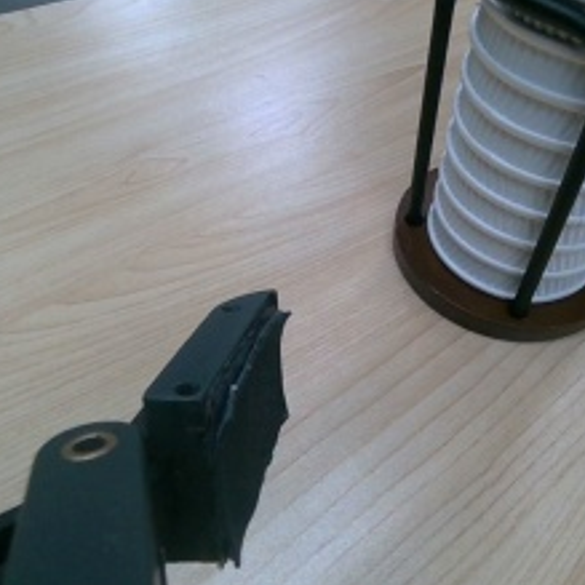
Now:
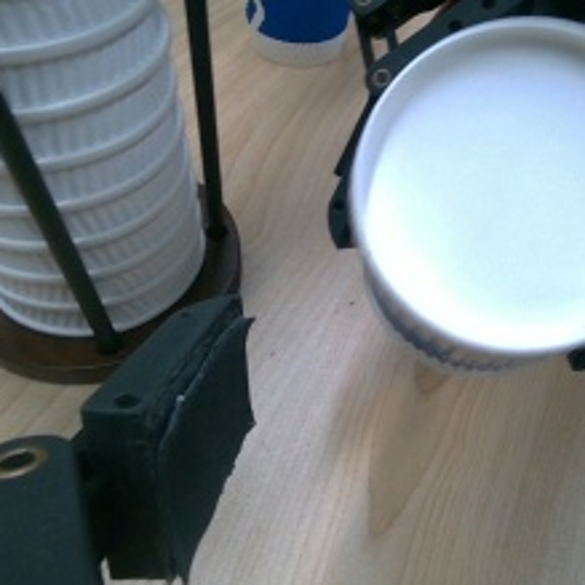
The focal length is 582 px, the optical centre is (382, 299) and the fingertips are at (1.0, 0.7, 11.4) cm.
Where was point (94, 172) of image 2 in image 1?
out of view
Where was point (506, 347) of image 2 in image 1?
out of view
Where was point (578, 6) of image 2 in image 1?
out of view
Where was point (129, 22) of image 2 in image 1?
out of view
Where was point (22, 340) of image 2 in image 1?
[447, 283]
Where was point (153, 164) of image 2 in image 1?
out of view
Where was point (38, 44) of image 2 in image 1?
out of view
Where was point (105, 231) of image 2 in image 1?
[582, 216]
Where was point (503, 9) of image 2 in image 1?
out of view
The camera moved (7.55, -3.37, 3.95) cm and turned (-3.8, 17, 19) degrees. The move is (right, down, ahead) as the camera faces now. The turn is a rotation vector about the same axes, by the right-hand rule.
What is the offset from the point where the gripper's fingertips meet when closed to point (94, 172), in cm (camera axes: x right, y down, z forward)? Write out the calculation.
In image 1: out of view, so can't triangulate
Depth by eye ≈ 15.6 cm
Right of the camera = (x - centre x) * depth / focal length = (94 - 382) * 15.6 / 582 = -7.7 cm
Down from the camera = (y - centre y) * depth / focal length = (172 - 299) * 15.6 / 582 = -3.4 cm
From the fingertips = (right, down, depth) - fingertips = (-7.7, -3.4, 15.6) - (1.0, 0.7, 11.4) = (-8.7, -4.1, 4.2) cm
If I closed now, would that point be between the fingertips? no
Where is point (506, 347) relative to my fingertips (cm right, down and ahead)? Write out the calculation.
In image 1: out of view, so can't triangulate
Depth by eye ≈ 10.2 cm
Right of the camera = (x - centre x) * depth / focal length = (506 - 382) * 10.2 / 582 = 2.2 cm
Down from the camera = (y - centre y) * depth / focal length = (347 - 299) * 10.2 / 582 = 0.8 cm
From the fingertips = (right, down, depth) - fingertips = (2.2, 0.8, 10.2) - (1.0, 0.7, 11.4) = (1.2, 0.1, -1.2) cm
If I closed now, would that point be between the fingertips? yes
